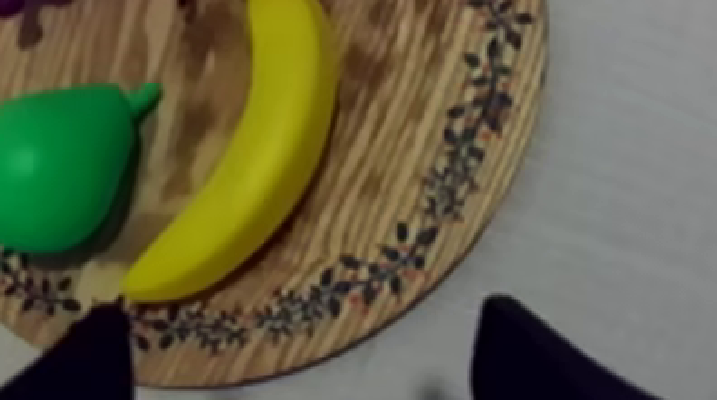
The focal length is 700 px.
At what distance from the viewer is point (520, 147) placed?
28.6cm

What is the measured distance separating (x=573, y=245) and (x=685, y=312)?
0.060 meters

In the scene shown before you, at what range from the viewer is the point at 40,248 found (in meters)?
0.278

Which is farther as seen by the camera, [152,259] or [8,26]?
[8,26]

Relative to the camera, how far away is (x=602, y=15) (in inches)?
12.06

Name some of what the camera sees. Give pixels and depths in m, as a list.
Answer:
- pear [47, 169]: 0.267 m
- wooden board [410, 69]: 0.307 m

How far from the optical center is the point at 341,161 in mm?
306

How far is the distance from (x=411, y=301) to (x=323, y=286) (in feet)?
0.124

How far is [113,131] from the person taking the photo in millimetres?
291

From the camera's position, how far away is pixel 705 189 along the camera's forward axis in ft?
0.941

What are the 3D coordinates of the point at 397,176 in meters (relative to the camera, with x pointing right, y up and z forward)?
(0.016, 0.010, 0.296)

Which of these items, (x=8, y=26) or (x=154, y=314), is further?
(x=8, y=26)

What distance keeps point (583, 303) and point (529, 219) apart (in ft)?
0.140

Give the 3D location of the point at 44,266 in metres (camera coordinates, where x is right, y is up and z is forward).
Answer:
(-0.147, -0.032, 0.306)

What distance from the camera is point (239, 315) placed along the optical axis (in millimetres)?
293

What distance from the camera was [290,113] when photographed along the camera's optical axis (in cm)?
27.9

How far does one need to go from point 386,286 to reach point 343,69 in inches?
4.06
